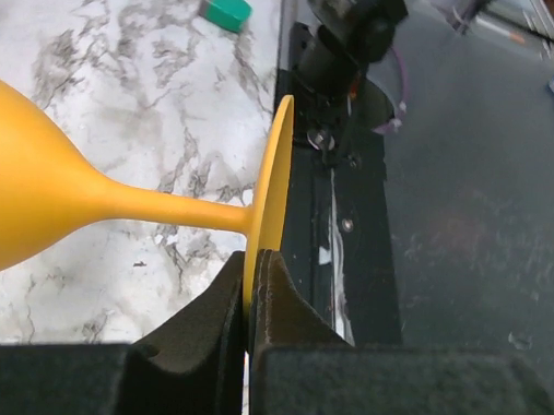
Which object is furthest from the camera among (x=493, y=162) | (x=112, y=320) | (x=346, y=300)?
(x=493, y=162)

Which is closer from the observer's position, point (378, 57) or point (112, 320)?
point (112, 320)

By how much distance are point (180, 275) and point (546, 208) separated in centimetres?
46.8

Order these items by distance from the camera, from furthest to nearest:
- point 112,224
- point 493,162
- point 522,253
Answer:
point 493,162
point 522,253
point 112,224

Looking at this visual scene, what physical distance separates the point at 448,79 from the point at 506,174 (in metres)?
0.16

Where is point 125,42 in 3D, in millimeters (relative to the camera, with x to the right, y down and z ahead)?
(-150, -163, 462)

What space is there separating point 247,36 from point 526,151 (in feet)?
1.31

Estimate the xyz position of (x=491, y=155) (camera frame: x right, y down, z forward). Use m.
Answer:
(0.270, -0.066, 0.594)

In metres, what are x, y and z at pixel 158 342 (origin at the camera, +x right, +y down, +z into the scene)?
(-0.019, 0.022, 0.077)

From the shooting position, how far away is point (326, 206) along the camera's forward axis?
0.44 m

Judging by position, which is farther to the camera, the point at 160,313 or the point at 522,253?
the point at 522,253

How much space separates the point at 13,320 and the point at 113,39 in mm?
285

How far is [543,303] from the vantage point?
1.598 feet

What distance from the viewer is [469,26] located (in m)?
0.76

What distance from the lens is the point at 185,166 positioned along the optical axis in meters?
0.41

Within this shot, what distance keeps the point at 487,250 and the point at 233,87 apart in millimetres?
316

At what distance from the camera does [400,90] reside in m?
0.60

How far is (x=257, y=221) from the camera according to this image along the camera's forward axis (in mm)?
126

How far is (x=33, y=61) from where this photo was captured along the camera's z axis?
1.333ft

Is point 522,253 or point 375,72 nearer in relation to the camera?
point 522,253

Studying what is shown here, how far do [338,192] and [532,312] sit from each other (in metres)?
0.23

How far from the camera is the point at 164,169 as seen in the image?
398 millimetres

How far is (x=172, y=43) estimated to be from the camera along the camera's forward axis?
48.6cm
